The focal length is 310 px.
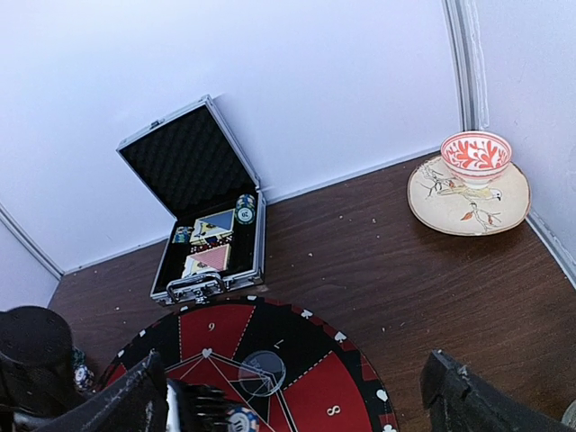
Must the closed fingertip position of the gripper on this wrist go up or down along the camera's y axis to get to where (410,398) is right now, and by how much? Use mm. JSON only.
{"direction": "down", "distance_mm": 136}

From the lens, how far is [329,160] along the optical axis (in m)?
0.582

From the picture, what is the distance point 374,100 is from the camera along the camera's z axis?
0.508m

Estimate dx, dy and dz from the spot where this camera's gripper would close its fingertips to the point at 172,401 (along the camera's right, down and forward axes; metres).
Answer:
(-0.072, 0.055, 0.053)

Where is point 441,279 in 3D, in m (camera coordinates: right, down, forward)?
(0.188, 0.083, 0.349)

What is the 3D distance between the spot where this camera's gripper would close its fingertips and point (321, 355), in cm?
26.9

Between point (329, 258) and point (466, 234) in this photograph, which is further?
point (329, 258)

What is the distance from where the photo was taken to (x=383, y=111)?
1.710 ft

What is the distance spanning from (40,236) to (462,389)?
992 millimetres

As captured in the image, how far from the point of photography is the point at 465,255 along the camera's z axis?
359 mm

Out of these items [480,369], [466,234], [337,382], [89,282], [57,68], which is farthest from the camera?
[89,282]

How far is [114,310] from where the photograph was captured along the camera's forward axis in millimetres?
530

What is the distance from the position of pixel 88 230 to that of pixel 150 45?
19.77 inches

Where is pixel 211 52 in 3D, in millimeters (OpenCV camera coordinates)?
(-134, -266, 445)

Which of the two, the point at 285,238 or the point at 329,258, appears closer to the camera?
the point at 329,258

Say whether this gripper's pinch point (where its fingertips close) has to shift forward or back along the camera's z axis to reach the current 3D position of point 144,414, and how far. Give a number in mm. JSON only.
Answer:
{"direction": "back", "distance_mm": 18}

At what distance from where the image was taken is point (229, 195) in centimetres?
60.4

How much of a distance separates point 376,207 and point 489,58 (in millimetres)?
324

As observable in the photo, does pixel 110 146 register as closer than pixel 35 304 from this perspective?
Yes

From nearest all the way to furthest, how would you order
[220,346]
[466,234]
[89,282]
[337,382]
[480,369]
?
[480,369], [337,382], [466,234], [220,346], [89,282]

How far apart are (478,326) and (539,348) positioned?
0.080 meters

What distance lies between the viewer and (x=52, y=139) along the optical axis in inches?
20.13

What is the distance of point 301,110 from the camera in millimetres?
518

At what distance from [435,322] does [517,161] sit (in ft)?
1.071

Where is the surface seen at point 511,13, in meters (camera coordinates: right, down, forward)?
(0.292, -0.267, 0.272)

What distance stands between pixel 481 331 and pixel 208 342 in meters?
0.358

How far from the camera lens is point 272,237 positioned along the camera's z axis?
530 millimetres
